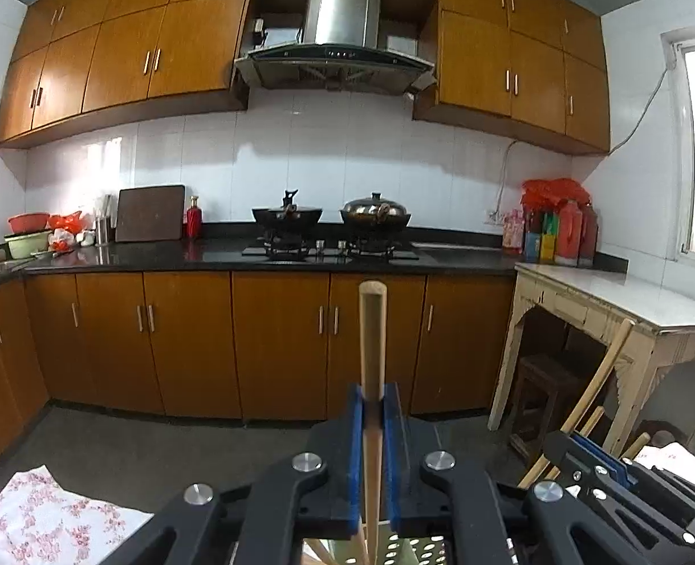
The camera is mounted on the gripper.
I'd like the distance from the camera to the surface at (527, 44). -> roughly 1.33m
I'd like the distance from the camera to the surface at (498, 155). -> roughly 1.83m
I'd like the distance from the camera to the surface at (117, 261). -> roughly 1.27m
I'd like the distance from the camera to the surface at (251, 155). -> roughly 1.71m
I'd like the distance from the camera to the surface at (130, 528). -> roughly 0.29m
